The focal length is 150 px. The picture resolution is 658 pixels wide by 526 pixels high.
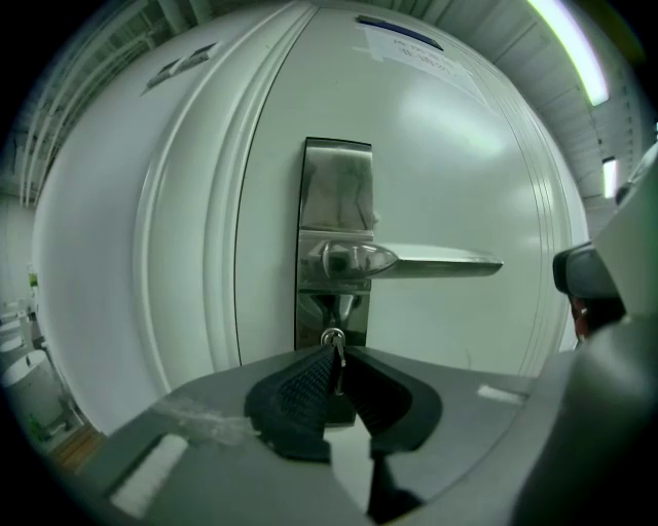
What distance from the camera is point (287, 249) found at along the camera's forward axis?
0.123 meters

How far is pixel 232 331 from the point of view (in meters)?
0.119

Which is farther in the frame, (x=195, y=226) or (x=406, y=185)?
(x=406, y=185)

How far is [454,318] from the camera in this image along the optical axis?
0.148 metres

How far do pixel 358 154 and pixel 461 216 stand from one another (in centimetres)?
14.0

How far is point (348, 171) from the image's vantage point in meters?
0.123

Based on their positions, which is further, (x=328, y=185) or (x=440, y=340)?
(x=440, y=340)

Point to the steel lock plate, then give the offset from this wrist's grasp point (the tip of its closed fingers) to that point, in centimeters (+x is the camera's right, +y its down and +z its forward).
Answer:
[335,185], offset (-0.4, -12.1, 1.3)

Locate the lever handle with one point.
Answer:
(432, 265)

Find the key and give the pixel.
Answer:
(333, 340)

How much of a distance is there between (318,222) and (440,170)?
161 mm

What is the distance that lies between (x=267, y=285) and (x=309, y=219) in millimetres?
64

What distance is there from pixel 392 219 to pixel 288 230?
9.4 cm

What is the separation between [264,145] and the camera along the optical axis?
0.377 ft

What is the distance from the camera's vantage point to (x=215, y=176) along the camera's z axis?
10.5 cm

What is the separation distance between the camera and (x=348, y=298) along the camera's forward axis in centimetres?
12.2

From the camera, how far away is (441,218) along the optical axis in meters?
0.145

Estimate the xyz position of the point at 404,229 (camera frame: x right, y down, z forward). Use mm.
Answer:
(71, -34, 139)

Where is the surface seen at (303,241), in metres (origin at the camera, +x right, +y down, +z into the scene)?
(-0.021, -0.018, 0.118)
